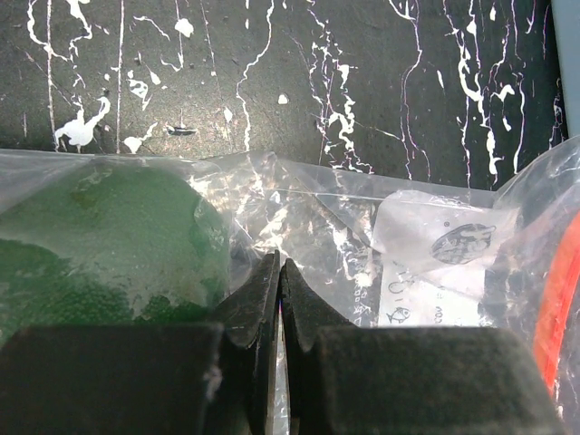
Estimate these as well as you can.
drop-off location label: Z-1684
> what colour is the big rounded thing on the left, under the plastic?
it's dark green.
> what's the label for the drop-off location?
it's Z-1684
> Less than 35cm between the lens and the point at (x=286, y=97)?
yes
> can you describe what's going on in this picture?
a dark gripper is reaching in from the bottom edge over some clear, shiny plastic. there's something green under the plastic on the left, and a white paper with dark markings and a red-orange strip towards the right. behind it all is a dark surface covered in white streaks and splotches.
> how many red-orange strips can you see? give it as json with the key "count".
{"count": 1}
